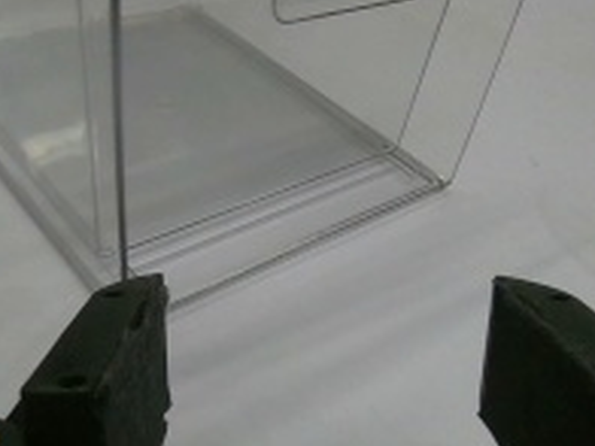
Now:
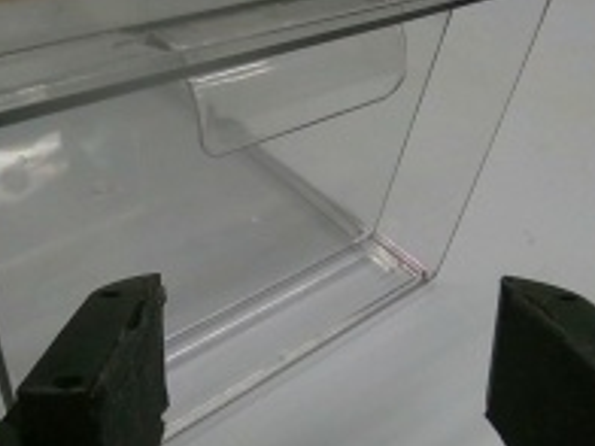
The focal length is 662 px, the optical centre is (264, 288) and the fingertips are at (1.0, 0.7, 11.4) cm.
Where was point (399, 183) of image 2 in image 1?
[416, 113]
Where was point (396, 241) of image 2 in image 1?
[414, 154]
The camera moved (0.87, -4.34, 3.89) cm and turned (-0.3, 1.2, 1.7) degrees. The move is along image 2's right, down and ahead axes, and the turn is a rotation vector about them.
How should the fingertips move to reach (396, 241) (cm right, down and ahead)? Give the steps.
In image 1: (414, 154)
Lens distortion: small
With the camera's turn undone = (414, 154) rotated by (0.3, -1.2, -1.7) degrees = (396, 147)
Parallax in y = 147 - 241 = -94 px
Pixels from centre = 147 - 288 = -141 px
Depth = (focal length * move down - pixels from centre * move ahead) / parallax = (662 * (-4.34) - (-141) * 3.89) / (-94) = (-2873.08 - (-548.49)) / (-94) = -2324.59 / (-94) = 24.7 cm
Right of the camera = (x - centre x) * depth / focal length = (396 - 264) * 24.7 / 662 = 4.9 cm
Down from the camera = (y - centre y) * depth / focal length = (241 - 288) * 24.7 / 662 = -1.8 cm
From the fingertips = (right, down, depth) - fingertips = (4.9, -1.8, 24.7) - (1.0, 0.7, 11.4) = (3.9, -2.5, 13.3) cm
Would the fingertips close on that exact spot? no
